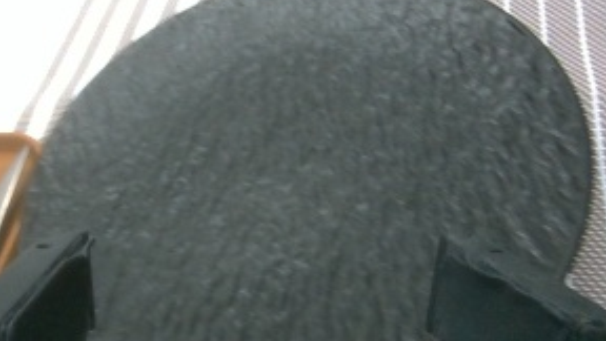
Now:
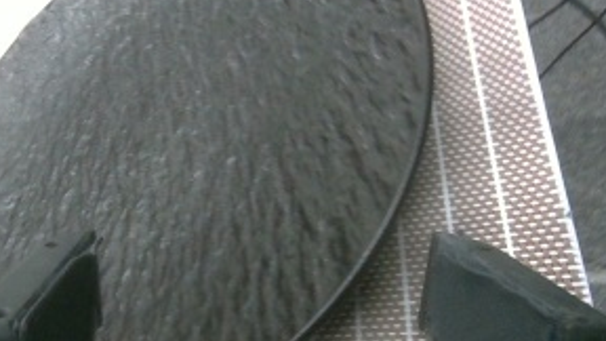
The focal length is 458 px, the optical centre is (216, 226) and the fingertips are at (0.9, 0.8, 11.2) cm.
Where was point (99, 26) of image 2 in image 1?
[228, 47]
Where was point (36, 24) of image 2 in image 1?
[164, 28]
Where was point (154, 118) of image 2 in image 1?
[280, 148]
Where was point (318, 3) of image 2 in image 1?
[467, 84]
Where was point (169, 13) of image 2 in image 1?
[304, 54]
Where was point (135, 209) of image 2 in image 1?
[254, 230]
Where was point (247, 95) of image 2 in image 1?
[382, 150]
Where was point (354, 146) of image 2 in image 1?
[502, 225]
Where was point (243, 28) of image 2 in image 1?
[382, 87]
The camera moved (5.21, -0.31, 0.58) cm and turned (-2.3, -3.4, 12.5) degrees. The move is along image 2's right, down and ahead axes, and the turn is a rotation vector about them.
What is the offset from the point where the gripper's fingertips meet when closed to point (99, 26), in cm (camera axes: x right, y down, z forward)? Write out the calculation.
Same point in image 1: (228, 47)
Lens distortion: small
Without the rotation = (228, 47) rotated by (2.3, 3.4, -12.5) degrees = (214, 24)
Parallax in x = 214 - 99 = 115 px
Pixels from centre = 214 - 216 = -2 px
Depth = (focal length * move right - pixels from centre * move ahead) / parallax = (458 * 5.21 - (-2) * 0.58) / 115 = (2386.18 - (-1.16)) / 115 = 2387.34 / 115 = 20.8 cm
Right of the camera = (x - centre x) * depth / focal length = (99 - 216) * 20.8 / 458 = -5.3 cm
Down from the camera = (y - centre y) * depth / focal length = (26 - 226) * 20.8 / 458 = -9.1 cm
From the fingertips = (right, down, depth) - fingertips = (-5.3, -9.1, 20.8) - (0.9, 0.8, 11.2) = (-6.2, -9.9, 9.6) cm
Between the fingers? no
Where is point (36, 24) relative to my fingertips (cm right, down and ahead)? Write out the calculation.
Same point in image 1: (164, 28)
Lens distortion: small
Without the rotation = (164, 28) rotated by (2.3, 3.4, -12.5) degrees = (147, 21)
Parallax in x = 147 - 36 = 111 px
Pixels from centre = 147 - 216 = -69 px
Depth = (focal length * move right - pixels from centre * move ahead) / parallax = (458 * 5.21 - (-69) * 0.58) / 111 = (2386.18 - (-40.02)) / 111 = 2426.2 / 111 = 21.9 cm
Right of the camera: about -8.7 cm
Down from the camera: about -9.8 cm
From the fingertips = (right, down, depth) - fingertips = (-8.7, -9.8, 21.9) - (0.9, 0.8, 11.2) = (-9.6, -10.6, 10.7) cm
Between the fingers? no
